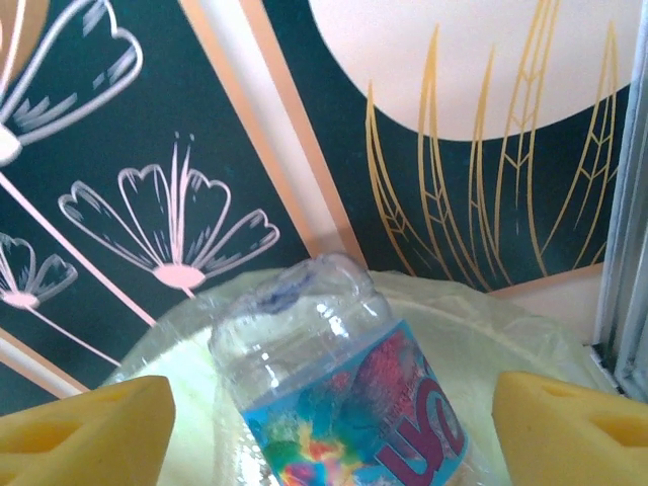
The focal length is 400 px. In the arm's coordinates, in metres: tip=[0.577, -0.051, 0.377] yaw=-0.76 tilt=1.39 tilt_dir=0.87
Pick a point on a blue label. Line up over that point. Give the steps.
Blue label: at (344, 395)
Where the gripper would land: (381, 472)
Gap right in the image ≈ -0.007 m
Gap up in the image ≈ 0.019 m
Image right, in the arm's axes = (cos(yaw), sin(yaw)) = (cos(-0.76), sin(-0.76)) = (0.725, -0.689)
Image up, in the arm's axes = (-sin(yaw), cos(yaw)) = (0.689, 0.725)
Move = gap right × image right + gap up × image up = -0.007 × (0.725, -0.689) + 0.019 × (0.689, 0.725) = (0.008, 0.019) m
New position = tip + move = (0.577, -0.051) + (0.008, 0.019) = (0.585, -0.032) m
Distance to move = √(0.008² + 0.019²) = 0.021 m
Already lined up (within 0.02 m)? 0.021 ≥ 0.02, so no
